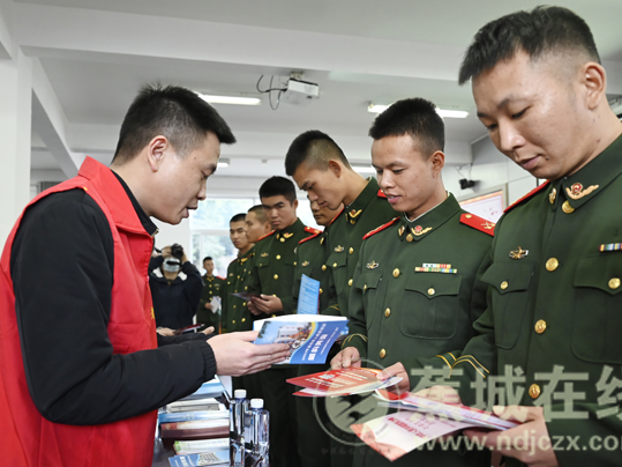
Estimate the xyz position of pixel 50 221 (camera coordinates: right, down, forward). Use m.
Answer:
(-0.53, -0.02, 0.99)

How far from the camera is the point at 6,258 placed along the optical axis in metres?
1.06

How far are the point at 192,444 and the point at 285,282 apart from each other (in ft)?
8.09

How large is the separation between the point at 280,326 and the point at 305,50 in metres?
3.99

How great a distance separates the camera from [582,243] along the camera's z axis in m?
1.02

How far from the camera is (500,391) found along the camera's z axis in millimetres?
1163

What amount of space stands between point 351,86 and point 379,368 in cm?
466

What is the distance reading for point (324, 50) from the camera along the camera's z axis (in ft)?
15.5

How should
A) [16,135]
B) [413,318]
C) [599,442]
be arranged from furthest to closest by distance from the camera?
[16,135] > [413,318] > [599,442]

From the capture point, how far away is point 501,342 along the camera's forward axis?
117 centimetres

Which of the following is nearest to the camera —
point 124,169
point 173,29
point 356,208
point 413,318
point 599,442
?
point 599,442

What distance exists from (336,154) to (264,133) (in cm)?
543

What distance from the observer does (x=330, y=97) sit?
6588 mm

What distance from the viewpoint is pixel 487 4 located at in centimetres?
422

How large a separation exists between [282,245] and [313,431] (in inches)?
74.2

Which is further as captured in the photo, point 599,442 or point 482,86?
point 482,86

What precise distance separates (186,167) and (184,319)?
210 inches

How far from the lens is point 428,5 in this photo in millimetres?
4248

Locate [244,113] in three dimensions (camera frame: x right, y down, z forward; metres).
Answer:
(-0.99, -1.76, 7.23)

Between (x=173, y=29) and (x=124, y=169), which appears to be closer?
(x=124, y=169)

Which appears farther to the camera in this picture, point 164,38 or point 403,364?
point 164,38

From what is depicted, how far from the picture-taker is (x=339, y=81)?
5217 mm

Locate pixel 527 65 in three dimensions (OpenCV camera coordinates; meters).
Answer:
(0.46, -0.36, 1.04)
